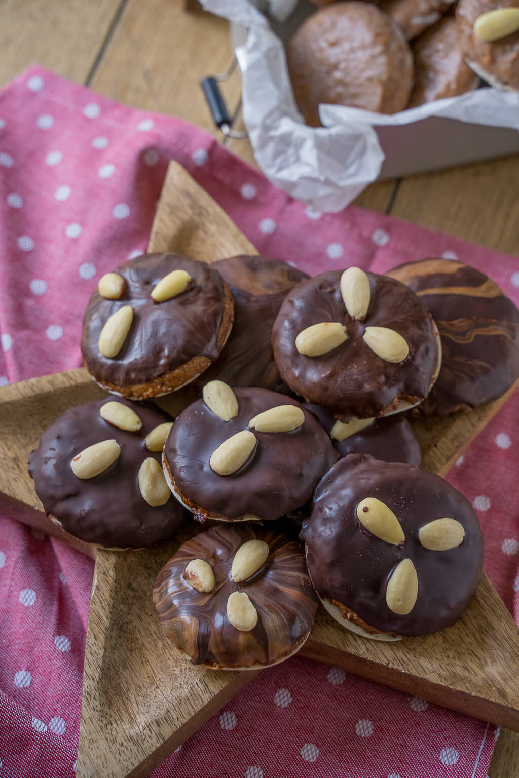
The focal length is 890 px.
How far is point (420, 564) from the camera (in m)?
0.340
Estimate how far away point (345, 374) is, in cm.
35.9
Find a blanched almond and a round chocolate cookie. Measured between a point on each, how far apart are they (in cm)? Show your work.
Blanched almond: pixel (277, 419), depth: about 34.9 cm
Round chocolate cookie: pixel (392, 548), depth: about 33.7 cm
Difference across the image: about 6.5 cm
Depth difference = 34.9 - 33.7 = 1.2 cm
Total distance = sqrt(difference across the image^2 + depth difference^2) = sqrt(6.5^2 + 1.2^2) = 6.6 cm
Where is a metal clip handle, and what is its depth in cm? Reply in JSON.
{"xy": [219, 103], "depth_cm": 50.9}
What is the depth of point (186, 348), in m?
0.373
